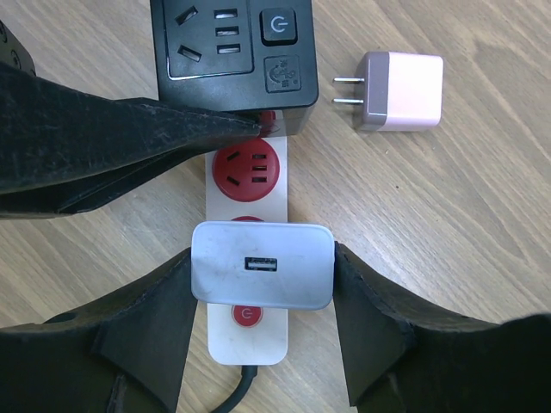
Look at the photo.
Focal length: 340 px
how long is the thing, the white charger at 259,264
54 mm.
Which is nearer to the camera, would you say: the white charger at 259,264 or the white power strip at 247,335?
The white charger.
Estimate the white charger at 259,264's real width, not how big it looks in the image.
32 mm.
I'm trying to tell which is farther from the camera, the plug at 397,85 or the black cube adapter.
The plug.
